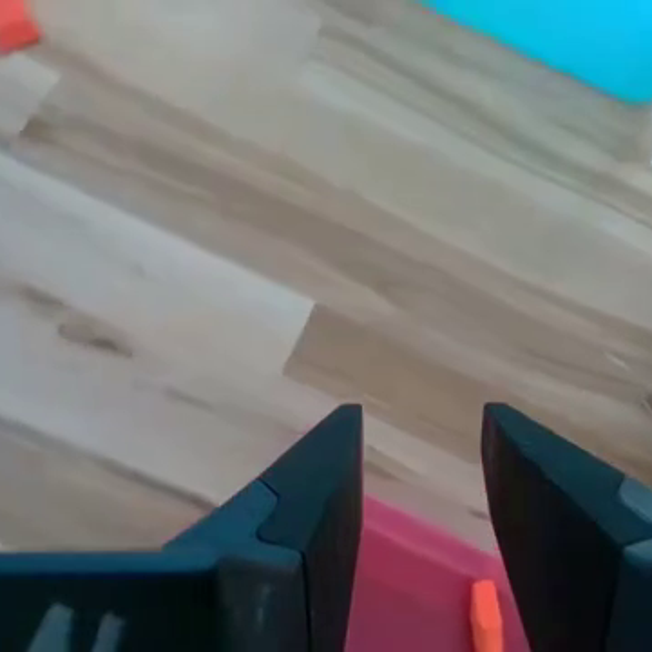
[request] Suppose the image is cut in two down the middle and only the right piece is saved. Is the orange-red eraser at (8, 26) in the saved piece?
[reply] No
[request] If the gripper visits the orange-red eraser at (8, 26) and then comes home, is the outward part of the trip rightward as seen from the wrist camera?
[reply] No
